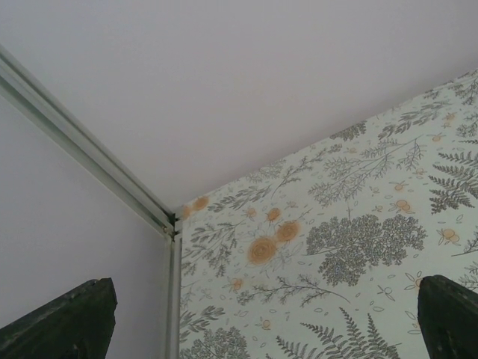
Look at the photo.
sideways offset the floral printed table cover at column 430, row 192 vs gripper
(Unit: centimetres) No need to be exact.
=> right: 19 cm
how far is the floral printed table cover at column 430, row 192 in front of gripper along the direction its pointing
(Unit: centimetres) No need to be exact.
=> 25 cm
